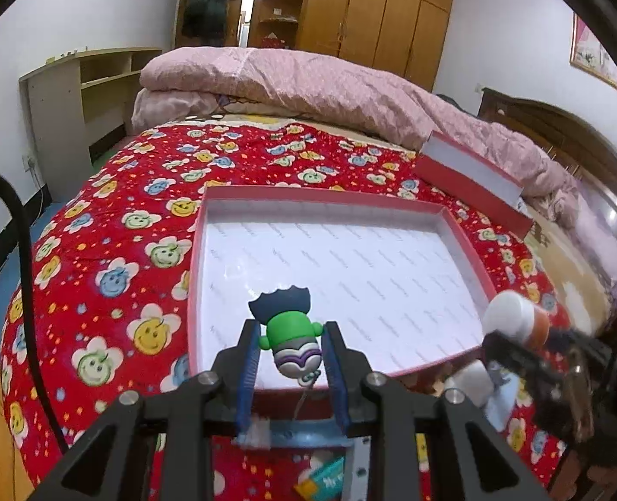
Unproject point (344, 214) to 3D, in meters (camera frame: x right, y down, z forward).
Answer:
(0.038, -0.038, 0.277)

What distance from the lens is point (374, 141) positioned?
0.670 m

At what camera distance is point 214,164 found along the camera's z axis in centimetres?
33.8

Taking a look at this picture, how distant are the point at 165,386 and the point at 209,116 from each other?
66.7 cm

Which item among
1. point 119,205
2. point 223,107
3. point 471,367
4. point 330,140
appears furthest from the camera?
point 223,107

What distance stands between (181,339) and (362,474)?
152 mm

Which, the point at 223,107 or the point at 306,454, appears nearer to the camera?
the point at 306,454

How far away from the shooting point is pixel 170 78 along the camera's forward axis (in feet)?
1.788

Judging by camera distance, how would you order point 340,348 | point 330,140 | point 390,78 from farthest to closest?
point 390,78 > point 330,140 > point 340,348

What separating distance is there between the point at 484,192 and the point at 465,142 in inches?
16.31

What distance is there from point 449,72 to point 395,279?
3206mm

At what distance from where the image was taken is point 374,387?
0.074 metres

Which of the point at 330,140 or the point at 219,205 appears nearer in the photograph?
the point at 219,205

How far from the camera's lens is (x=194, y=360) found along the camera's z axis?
0.131 meters

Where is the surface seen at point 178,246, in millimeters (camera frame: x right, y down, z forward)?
(-114, -5, 212)

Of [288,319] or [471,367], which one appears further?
[471,367]

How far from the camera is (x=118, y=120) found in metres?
1.422

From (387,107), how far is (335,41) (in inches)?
88.33

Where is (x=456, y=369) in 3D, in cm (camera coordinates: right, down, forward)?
(12.9, 9.9, 18.5)

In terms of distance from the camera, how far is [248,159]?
377 millimetres

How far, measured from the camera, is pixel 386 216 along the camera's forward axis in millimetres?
292

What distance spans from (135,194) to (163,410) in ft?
0.899

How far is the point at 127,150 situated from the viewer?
14.57 inches
